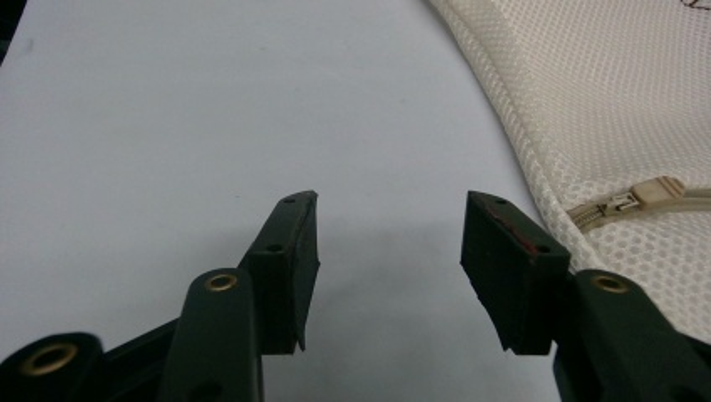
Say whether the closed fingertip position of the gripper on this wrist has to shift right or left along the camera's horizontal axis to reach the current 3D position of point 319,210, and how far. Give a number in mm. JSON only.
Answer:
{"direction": "left", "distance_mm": 24}

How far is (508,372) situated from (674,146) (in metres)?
0.144

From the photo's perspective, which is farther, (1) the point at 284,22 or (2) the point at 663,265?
(1) the point at 284,22

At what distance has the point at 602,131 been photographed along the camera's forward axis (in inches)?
6.97

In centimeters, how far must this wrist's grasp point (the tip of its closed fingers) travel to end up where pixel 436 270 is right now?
3.2

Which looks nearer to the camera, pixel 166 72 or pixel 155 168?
pixel 155 168

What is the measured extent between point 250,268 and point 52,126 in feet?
0.468

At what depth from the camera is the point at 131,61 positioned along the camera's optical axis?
18.1 centimetres

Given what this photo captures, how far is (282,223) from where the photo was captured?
0.083 meters

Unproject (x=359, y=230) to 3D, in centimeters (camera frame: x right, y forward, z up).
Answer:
(0.1, 13.7, -1.1)

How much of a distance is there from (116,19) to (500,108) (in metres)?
0.213

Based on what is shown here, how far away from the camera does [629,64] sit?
0.684ft

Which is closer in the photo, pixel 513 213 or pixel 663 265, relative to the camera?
pixel 513 213

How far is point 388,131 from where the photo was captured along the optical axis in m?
0.169

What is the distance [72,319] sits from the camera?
0.110 meters

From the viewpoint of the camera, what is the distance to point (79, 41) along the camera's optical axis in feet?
0.612

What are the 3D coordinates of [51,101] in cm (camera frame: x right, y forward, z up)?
(-13.6, 16.1, 4.5)

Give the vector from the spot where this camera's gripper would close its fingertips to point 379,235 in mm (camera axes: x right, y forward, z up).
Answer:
(-1, 24, -5)

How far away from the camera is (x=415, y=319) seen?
0.396 feet

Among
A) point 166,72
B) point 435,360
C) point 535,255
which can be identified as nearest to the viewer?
point 535,255

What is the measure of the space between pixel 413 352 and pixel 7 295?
0.420 feet

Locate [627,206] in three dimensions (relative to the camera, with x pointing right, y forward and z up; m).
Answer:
(0.102, 0.135, -0.002)

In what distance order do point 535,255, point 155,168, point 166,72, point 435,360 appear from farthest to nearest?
point 166,72 > point 155,168 > point 435,360 > point 535,255

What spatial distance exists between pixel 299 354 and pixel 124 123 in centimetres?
12.5

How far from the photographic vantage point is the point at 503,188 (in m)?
0.157

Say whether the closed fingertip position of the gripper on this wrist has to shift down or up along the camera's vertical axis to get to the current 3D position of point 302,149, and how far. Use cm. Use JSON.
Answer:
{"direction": "up", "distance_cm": 3.0}
